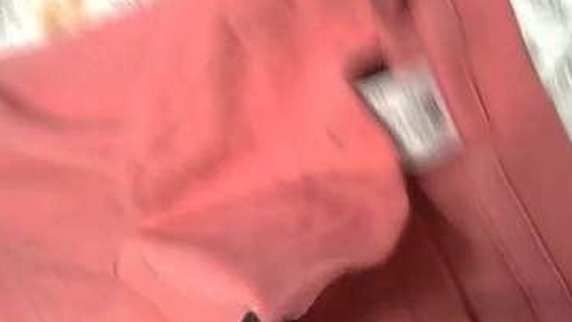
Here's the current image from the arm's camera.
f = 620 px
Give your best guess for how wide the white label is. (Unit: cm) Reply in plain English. About 2.1 centimetres, judging by the image.
